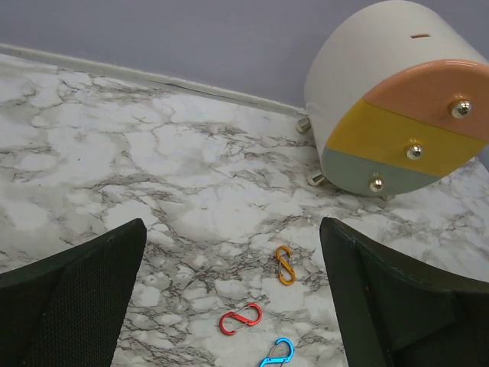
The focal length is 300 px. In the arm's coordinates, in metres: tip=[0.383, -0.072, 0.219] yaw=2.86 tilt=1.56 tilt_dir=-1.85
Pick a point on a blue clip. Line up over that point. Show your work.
Blue clip: pixel (276, 354)
Where the gripper would land: (168, 328)
Gap right in the image ≈ 0.119 m
Gap up in the image ≈ -0.016 m
Image right, in the arm's axes = (cos(yaw), sin(yaw)) = (cos(2.86), sin(2.86)) = (-0.961, 0.278)
Image up, in the arm's axes = (-sin(yaw), cos(yaw)) = (-0.278, -0.961)
Move = gap right · image right + gap up · image up = 0.119 · (-0.961, 0.278) + (-0.016) · (-0.278, -0.961) = (-0.110, 0.048) m
Goal = tip + move = (0.383, -0.072) + (-0.110, 0.048) = (0.273, -0.024) m
Distance to move = √((-0.110)² + 0.048²) = 0.120 m
Lined up to begin with (within 0.02 m)? 0.120 ≥ 0.02, so no
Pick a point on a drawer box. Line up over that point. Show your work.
Drawer box: pixel (397, 118)
Where the gripper would land: (168, 328)
Gap right in the image ≈ 0.216 m
Gap up in the image ≈ 0.215 m
Image right, in the arm's axes = (cos(yaw), sin(yaw)) = (cos(2.86), sin(2.86)) = (-0.961, 0.278)
Image up, in the arm's axes = (-sin(yaw), cos(yaw)) = (-0.278, -0.961)
Move = gap right · image right + gap up · image up = 0.216 · (-0.961, 0.278) + 0.215 · (-0.278, -0.961) = (-0.267, -0.147) m
Goal = tip + move = (0.383, -0.072) + (-0.267, -0.147) = (0.116, -0.219) m
Distance to move = √((-0.267)² + (-0.147)²) = 0.305 m
Lined up to begin with (within 0.02 m)? 0.305 ≥ 0.02, so no
